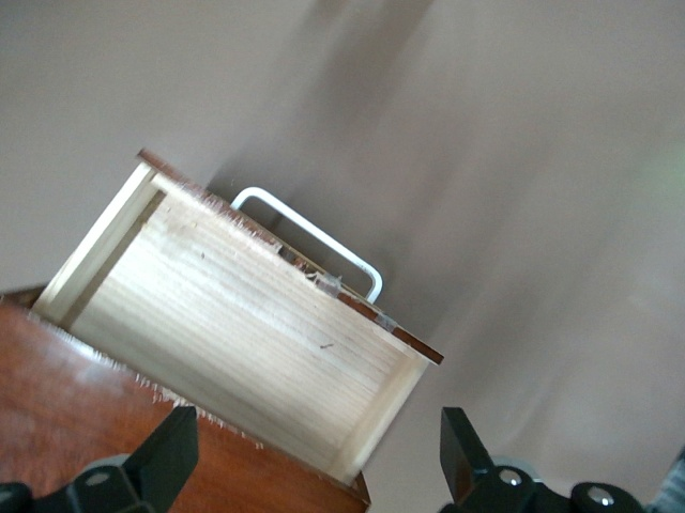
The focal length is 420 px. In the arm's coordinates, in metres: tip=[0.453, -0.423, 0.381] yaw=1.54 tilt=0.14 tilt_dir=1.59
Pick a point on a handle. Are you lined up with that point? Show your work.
Handle: pixel (258, 192)
Where the gripper would land: (300, 300)
Error right in the picture ≈ -0.047 m
Error up in the picture ≈ 0.122 m
Picture right, in the arm's axes = (cos(yaw), sin(yaw)) = (cos(1.54), sin(1.54)) = (0.031, 1.000)
Picture up, in the arm's axes = (-sin(yaw), cos(yaw)) = (-1.000, 0.031)
Move = error right × picture right + error up × picture up = -0.047 × (0.031, 1.000) + 0.122 × (-1.000, 0.031) = (-0.123, -0.043) m
Goal = tip + move = (0.453, -0.423) + (-0.123, -0.043) = (0.330, -0.466) m
Length of the move = √((-0.123)² + (-0.043)²) = 0.130 m
Lined up (within 0.02 m)? 0.130 ≥ 0.02, so no
